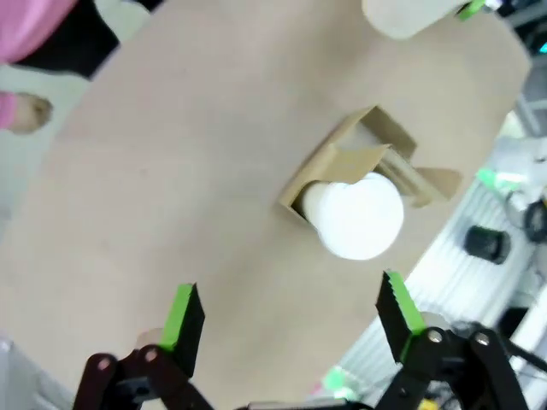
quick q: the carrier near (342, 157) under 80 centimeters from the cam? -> Yes.
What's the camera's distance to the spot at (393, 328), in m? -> 0.110
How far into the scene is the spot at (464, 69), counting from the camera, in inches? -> 19.0
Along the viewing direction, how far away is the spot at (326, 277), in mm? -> 482
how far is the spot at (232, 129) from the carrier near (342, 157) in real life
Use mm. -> 180
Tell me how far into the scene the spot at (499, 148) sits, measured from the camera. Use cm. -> 65.4
